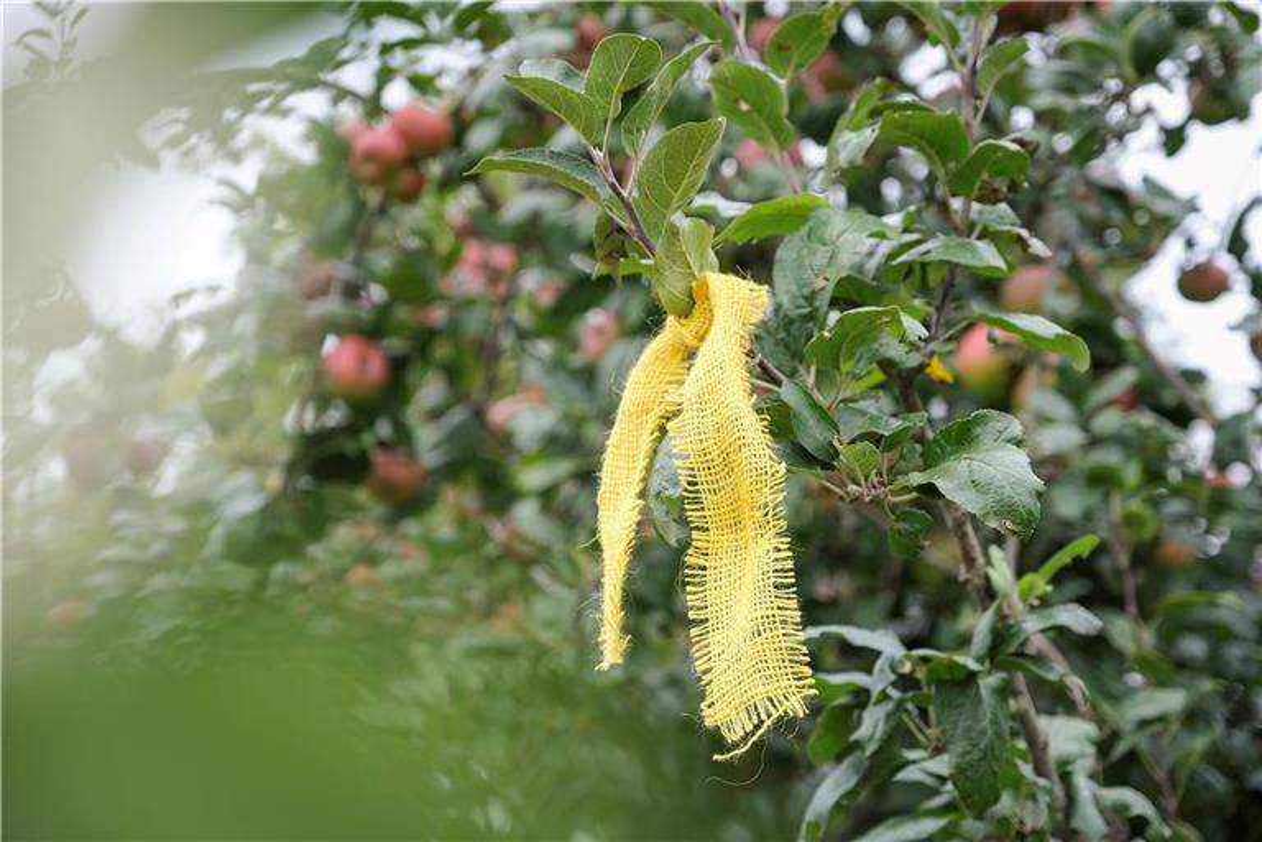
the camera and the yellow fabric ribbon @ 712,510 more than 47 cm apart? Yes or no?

yes

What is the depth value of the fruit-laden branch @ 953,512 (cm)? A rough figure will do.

111

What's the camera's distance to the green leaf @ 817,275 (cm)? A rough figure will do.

106

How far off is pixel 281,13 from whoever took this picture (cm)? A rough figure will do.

62

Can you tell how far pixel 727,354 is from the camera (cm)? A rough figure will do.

96

